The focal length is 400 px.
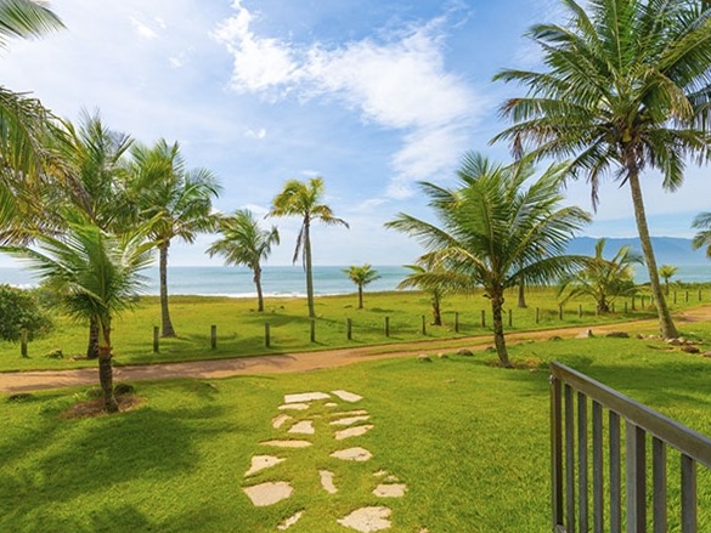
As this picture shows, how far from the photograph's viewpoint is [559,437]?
8.10 ft

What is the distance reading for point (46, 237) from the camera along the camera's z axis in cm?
588

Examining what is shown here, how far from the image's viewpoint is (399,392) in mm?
6833

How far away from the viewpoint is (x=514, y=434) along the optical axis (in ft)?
15.3

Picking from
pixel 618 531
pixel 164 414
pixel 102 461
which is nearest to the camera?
pixel 618 531

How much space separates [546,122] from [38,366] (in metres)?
14.6

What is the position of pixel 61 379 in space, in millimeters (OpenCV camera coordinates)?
(-6556, 2528, 8913)

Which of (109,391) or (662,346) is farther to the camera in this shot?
(662,346)

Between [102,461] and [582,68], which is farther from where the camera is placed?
[582,68]

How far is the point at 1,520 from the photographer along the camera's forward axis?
343 centimetres

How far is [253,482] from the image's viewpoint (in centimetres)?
381

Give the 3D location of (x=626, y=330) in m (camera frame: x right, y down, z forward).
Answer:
(10.12, 2.42, 14.78)

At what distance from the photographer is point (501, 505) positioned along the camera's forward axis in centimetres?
324

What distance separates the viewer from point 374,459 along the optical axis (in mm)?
4167

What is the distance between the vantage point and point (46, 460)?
15.0ft

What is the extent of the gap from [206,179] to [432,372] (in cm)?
1153

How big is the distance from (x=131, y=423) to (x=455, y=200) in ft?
25.5

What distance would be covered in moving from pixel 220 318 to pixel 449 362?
14760 mm

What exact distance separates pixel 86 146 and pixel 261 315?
1256 cm

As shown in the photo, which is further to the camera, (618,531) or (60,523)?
(60,523)

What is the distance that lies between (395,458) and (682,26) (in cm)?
1218

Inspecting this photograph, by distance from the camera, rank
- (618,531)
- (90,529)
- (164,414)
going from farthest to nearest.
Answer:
(164,414) > (90,529) > (618,531)

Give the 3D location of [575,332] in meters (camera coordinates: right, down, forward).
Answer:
(8.19, 2.46, 14.76)
